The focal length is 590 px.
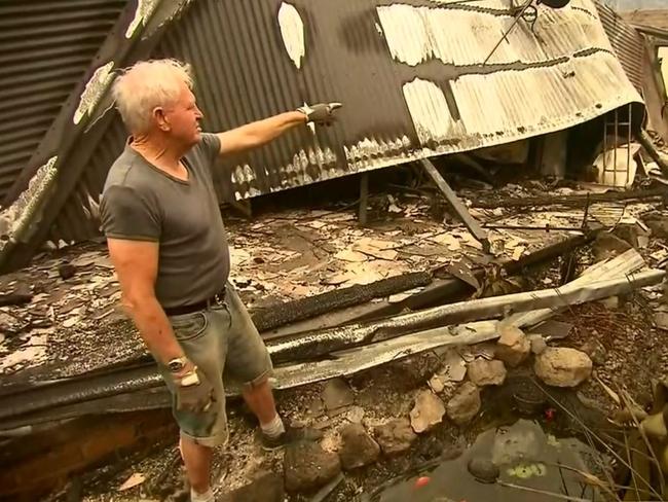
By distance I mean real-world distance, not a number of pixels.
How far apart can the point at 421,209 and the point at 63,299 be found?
121 inches

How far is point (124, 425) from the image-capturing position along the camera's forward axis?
3064 millimetres

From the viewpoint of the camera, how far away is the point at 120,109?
217cm

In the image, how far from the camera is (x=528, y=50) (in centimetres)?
623

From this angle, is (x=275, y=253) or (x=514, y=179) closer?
(x=275, y=253)

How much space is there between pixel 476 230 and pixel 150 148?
3.09 m

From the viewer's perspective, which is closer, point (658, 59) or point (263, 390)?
point (263, 390)

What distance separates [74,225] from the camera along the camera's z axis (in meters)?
4.30

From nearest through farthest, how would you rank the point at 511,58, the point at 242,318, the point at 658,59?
1. the point at 242,318
2. the point at 511,58
3. the point at 658,59

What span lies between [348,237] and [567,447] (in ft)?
7.19

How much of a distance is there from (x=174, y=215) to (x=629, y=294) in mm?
3641

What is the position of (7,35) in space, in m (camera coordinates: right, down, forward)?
(-2.12, -1.40, 3.85)

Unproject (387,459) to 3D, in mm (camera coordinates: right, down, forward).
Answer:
(305, 1175, 3344)

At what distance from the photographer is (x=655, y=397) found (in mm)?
2521

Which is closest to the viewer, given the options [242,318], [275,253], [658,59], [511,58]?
[242,318]

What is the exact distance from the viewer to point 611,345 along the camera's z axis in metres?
4.06

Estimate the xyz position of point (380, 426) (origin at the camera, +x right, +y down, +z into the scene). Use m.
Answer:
(0.27, 1.00, 3.38)

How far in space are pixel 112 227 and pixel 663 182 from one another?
6.33 metres

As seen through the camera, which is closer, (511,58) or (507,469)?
(507,469)

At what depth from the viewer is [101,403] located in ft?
9.68

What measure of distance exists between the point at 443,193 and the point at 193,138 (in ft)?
10.5

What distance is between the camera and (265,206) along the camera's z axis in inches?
211

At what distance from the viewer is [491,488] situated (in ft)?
10.7
